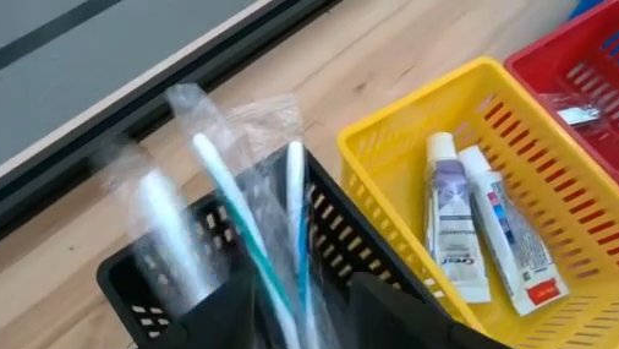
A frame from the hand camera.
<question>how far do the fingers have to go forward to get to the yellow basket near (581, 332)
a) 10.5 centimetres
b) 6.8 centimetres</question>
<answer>b</answer>
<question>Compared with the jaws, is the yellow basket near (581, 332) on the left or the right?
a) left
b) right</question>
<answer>b</answer>
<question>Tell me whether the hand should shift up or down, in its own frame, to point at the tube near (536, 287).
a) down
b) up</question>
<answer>a</answer>
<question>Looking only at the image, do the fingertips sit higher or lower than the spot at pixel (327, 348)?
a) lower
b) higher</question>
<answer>b</answer>
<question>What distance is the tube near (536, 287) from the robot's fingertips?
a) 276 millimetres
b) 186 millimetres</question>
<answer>b</answer>
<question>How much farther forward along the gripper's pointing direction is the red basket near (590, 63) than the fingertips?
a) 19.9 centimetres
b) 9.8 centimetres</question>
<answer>a</answer>
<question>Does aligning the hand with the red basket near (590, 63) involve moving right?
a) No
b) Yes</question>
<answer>b</answer>
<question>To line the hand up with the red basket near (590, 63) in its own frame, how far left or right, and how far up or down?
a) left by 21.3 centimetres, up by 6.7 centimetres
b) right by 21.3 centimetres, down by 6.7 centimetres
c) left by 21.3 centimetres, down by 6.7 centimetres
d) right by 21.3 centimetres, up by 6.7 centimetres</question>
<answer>d</answer>
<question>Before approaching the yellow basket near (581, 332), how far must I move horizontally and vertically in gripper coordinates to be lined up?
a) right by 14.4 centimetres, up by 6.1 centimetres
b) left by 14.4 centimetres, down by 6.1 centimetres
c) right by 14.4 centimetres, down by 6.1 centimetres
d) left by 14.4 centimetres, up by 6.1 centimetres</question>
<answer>c</answer>
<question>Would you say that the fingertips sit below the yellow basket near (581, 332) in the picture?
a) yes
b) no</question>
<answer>b</answer>
